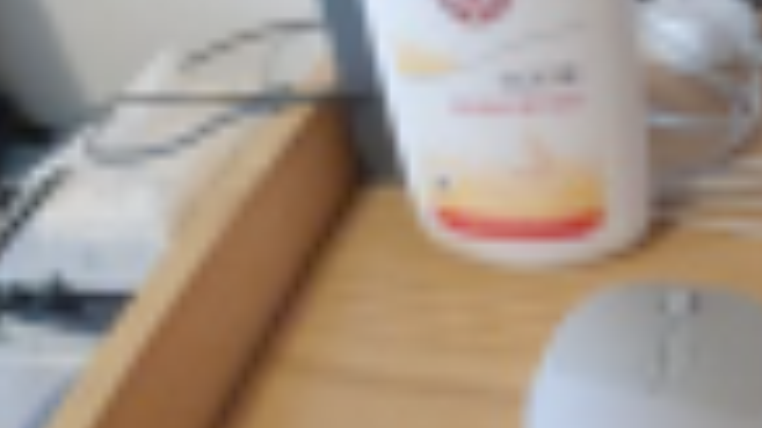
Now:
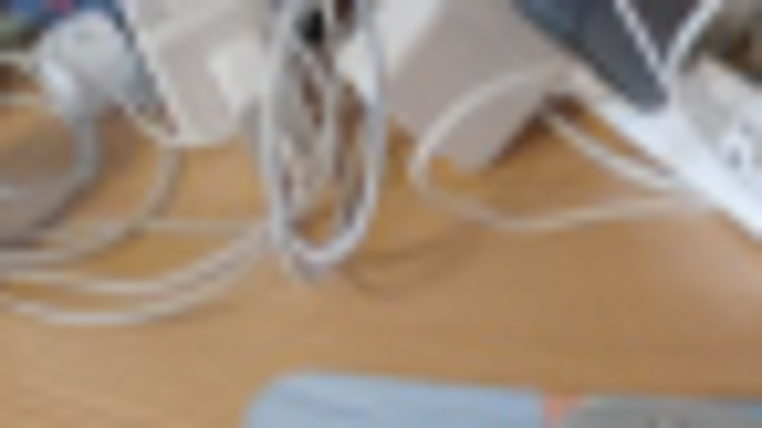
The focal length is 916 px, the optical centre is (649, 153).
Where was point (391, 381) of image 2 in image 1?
out of view
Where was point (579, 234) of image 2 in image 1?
out of view
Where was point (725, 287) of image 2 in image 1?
out of view
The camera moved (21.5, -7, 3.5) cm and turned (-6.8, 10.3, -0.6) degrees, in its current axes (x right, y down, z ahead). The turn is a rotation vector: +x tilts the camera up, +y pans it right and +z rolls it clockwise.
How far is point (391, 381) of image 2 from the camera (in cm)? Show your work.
Same point in image 1: out of view, so can't triangulate
Estimated depth ≈ 28.0 cm
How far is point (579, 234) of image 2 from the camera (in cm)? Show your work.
Same point in image 1: out of view, so can't triangulate
Estimated depth ≈ 33.5 cm
